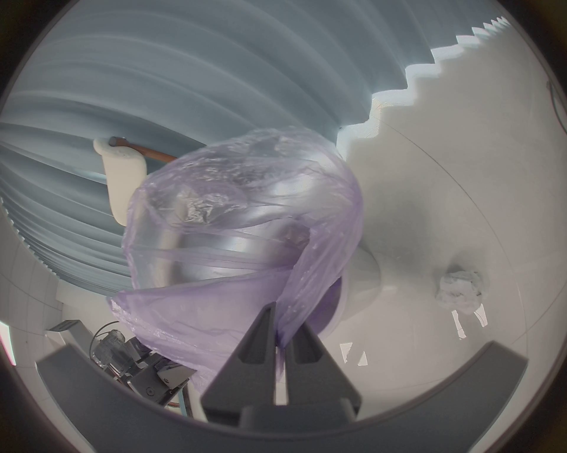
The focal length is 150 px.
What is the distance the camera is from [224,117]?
1.367 feet

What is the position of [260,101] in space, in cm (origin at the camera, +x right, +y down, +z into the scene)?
(-6.2, -34.6, 34.8)

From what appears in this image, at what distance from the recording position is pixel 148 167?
49.3 centimetres

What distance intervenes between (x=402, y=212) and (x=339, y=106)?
0.389 metres

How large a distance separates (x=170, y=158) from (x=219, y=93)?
260mm

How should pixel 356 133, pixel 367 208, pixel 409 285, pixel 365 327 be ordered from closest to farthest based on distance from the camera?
1. pixel 409 285
2. pixel 365 327
3. pixel 367 208
4. pixel 356 133

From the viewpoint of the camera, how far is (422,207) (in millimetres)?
287

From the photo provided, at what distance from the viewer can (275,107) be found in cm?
36.0

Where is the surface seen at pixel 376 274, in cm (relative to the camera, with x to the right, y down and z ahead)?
(22.1, 11.1, 32.0)

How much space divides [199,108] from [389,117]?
0.620m

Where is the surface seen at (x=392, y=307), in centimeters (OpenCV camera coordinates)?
(25.6, 18.6, 28.6)

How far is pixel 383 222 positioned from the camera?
1.177 feet

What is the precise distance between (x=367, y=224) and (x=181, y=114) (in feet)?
2.075

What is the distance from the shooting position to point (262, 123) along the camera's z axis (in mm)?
456

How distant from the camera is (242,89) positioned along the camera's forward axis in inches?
12.25

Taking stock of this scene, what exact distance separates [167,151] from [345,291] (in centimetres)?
62.3

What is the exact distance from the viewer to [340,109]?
42.0 centimetres

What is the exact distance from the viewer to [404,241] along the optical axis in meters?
0.305

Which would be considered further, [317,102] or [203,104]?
[317,102]

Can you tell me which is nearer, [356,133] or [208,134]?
[208,134]

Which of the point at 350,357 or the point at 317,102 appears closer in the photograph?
the point at 350,357

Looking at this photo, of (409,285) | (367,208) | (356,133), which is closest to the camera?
(409,285)

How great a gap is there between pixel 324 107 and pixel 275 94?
7.72 inches
